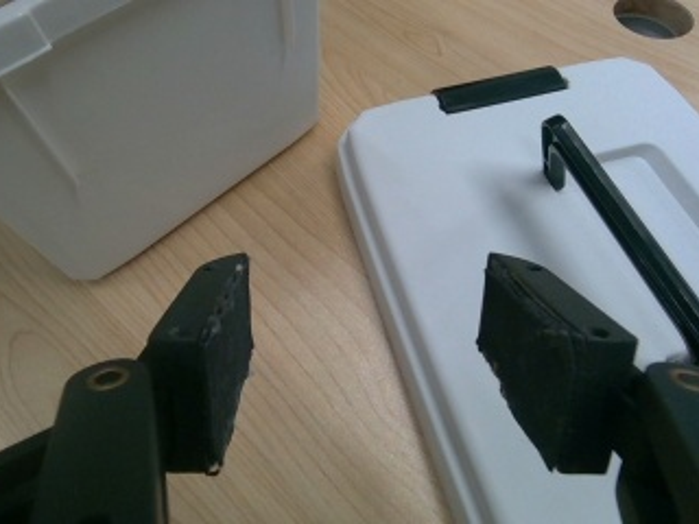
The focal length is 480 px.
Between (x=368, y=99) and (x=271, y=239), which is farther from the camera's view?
(x=368, y=99)

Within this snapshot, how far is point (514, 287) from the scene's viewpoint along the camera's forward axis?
0.091 meters

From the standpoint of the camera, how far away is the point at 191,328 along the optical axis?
73 mm

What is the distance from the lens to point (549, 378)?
0.256 ft

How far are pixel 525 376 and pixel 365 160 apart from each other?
156 millimetres

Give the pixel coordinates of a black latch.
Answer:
(501, 88)

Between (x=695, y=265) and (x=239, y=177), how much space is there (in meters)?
0.210

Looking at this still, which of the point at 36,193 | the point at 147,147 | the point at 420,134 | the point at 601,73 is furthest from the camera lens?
the point at 601,73

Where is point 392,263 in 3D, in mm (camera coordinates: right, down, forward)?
(18, 0, 200)

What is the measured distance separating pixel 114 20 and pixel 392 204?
0.125 meters

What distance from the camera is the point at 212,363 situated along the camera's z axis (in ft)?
0.243

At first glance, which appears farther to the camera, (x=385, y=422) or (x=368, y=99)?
(x=368, y=99)

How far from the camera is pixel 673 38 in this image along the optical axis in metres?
0.321

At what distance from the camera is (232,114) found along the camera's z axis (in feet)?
0.672

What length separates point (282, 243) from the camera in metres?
0.232

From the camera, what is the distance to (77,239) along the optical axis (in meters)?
0.184

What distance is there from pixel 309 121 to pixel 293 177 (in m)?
0.031

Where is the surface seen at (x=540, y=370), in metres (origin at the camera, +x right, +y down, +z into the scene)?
(0.032, 0.018, 0.080)
